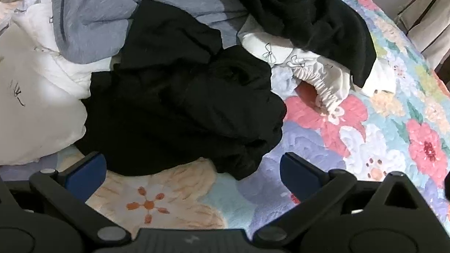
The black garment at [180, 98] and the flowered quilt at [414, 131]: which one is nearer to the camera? The black garment is nearer.
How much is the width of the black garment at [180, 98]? Around 17.1 centimeters across.
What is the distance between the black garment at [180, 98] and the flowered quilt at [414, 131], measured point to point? approx 47.8 centimeters
